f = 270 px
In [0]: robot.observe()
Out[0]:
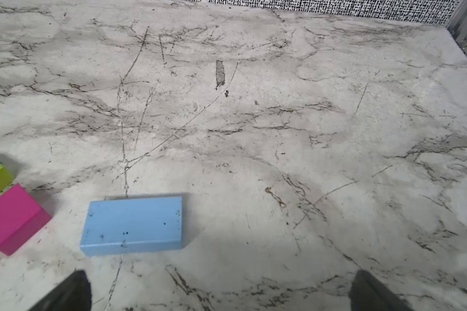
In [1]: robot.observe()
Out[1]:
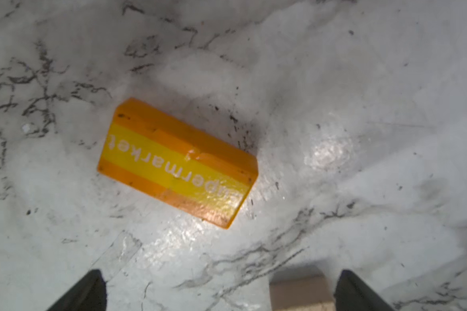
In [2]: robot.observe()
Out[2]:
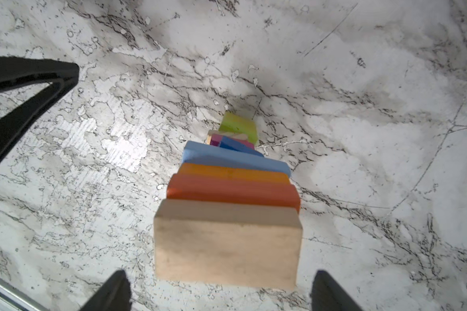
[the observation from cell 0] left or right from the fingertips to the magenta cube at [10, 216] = Left.
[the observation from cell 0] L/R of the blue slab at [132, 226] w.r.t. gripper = Left.
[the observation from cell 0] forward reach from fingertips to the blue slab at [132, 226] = 6 centimeters.
